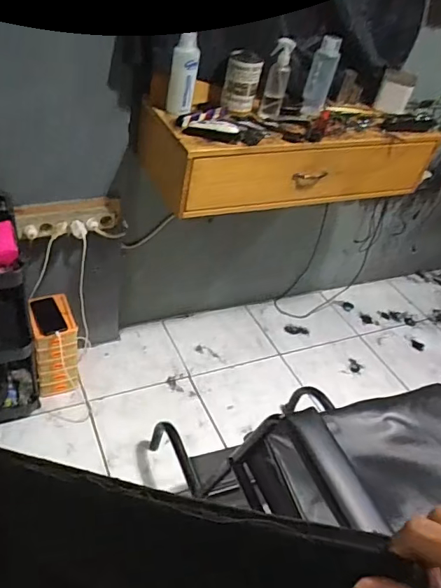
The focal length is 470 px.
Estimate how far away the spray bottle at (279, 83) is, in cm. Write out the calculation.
Edges: (288, 37), (267, 119)
Physical span ≈ 21.5 cm
Span in the image = √((288 − 267)² + (119 − 37)²) = 85 px
Depth = focal length × physical span / span in the image = 470 × 21.5 / 85 = 118.9 cm
